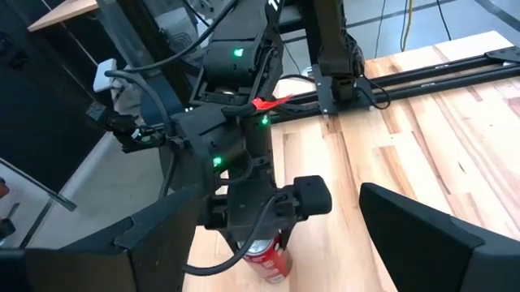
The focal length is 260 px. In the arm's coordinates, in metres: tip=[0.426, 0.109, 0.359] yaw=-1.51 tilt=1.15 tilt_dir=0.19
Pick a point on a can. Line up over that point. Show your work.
Can: pixel (268, 264)
Where the gripper would land: below the picture
Offset right in the picture ~ -0.079 m
Offset up in the picture ~ 0.078 m
Picture right, in the arm's axes = (cos(yaw), sin(yaw)) = (cos(-1.51), sin(-1.51)) = (0.061, -0.998)
Picture up, in the arm's axes = (-sin(yaw), cos(yaw)) = (0.998, 0.061)
Move = offset right * picture right + offset up * picture up = -0.079 * (0.061, -0.998) + 0.078 * (0.998, 0.061) = (0.073, 0.084) m
New position = tip + move = (0.426, 0.109) + (0.073, 0.084) = (0.499, 0.193) m
Length of the move = sqrt(0.073**2 + 0.084**2) = 0.111 m
Lined up already (within 0.02 m)? 0.111 >= 0.02, so no
